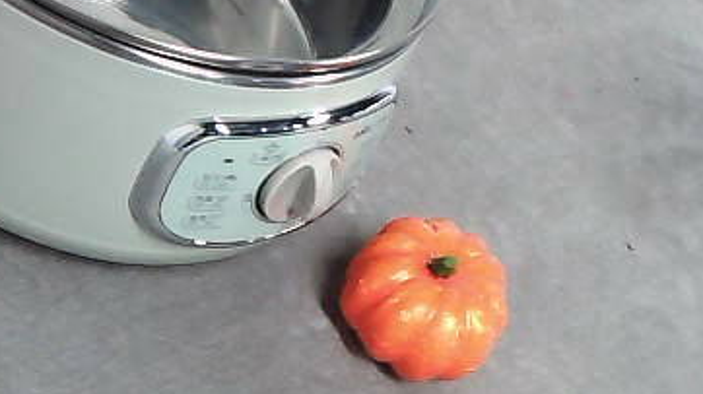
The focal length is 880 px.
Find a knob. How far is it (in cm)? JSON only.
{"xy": [300, 189], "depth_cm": 36.1}
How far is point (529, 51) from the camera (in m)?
0.65
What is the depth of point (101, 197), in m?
0.34
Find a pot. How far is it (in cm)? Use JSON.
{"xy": [133, 41], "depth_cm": 28.7}
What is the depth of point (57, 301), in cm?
39.0
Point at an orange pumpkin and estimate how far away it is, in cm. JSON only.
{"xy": [426, 286], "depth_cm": 42.0}
